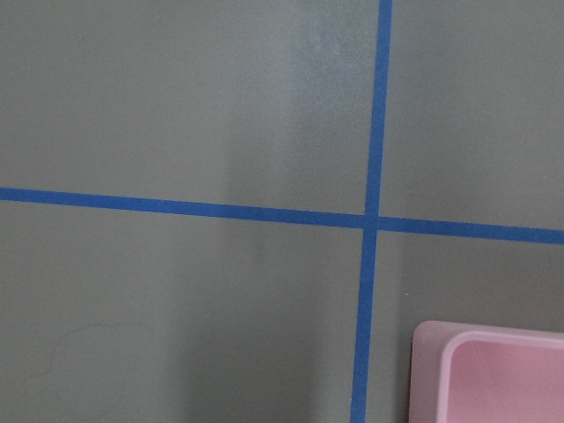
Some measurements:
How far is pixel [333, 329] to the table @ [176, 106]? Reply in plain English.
A straight line from pixel [333, 329] to the table @ [176, 106] would be 0.208 metres long.
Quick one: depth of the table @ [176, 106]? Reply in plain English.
In this image, the depth of the table @ [176, 106] is roughly 0.322 metres.
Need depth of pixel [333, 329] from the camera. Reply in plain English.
From the lens, pixel [333, 329] is about 0.291 metres away.
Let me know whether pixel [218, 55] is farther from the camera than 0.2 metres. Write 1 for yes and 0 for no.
1
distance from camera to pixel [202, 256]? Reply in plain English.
The estimated depth of pixel [202, 256] from the camera is 0.306 metres.
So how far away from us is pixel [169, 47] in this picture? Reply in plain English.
The depth of pixel [169, 47] is 0.328 metres.
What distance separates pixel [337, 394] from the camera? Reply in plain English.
Relative to the camera, pixel [337, 394] sits at a depth of 0.286 metres.
